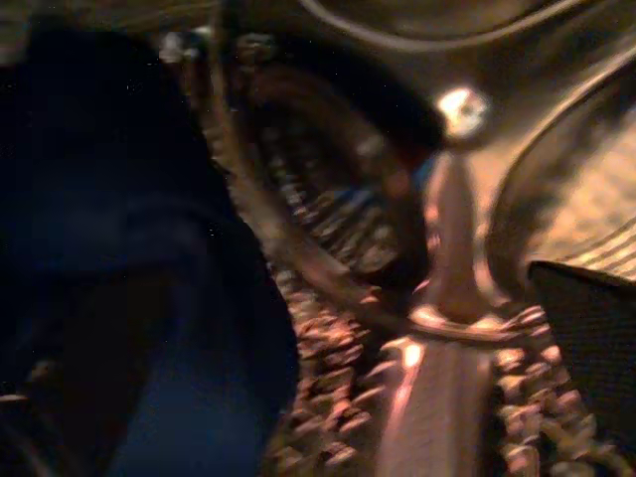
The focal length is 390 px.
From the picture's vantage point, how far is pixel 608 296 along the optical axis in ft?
0.238

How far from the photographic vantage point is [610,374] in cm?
7.3

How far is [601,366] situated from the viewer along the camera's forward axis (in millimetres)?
75

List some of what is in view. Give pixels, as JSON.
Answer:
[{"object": "perforated steel drum", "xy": [328, 249]}]

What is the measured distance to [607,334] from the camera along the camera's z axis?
0.073m

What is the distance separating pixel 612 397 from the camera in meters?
0.073
